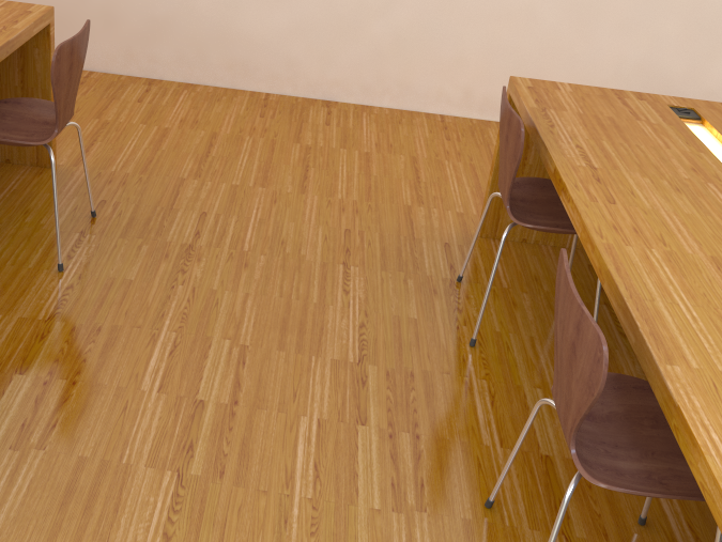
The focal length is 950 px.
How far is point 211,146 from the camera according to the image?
401 cm

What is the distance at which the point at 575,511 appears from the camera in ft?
7.33

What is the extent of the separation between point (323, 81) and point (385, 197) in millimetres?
1223

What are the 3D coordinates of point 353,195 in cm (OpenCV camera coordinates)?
(-3, -30, 374)

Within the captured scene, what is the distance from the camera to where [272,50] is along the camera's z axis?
468 cm

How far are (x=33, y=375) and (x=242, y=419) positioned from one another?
553mm

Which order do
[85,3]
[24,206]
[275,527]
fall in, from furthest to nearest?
1. [85,3]
2. [24,206]
3. [275,527]

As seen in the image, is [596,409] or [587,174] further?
[587,174]

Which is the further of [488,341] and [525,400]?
[488,341]

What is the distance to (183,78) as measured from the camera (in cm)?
475

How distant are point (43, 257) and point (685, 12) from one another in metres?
3.27

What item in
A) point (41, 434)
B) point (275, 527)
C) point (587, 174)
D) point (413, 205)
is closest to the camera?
point (275, 527)

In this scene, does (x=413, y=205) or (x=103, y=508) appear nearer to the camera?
(x=103, y=508)

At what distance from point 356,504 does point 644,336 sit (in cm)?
77

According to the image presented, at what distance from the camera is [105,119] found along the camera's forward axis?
4.13 meters

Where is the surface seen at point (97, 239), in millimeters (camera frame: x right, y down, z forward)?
(-871, -103, 3117)

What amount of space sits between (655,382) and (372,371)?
1076 millimetres

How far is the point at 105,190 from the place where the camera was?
347 cm

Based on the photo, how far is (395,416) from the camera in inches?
97.2

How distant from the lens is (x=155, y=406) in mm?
2366

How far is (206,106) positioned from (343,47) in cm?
75

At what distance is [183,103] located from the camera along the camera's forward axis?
446 centimetres

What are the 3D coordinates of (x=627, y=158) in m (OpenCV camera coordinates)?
(0.74, -0.31, 2.67)
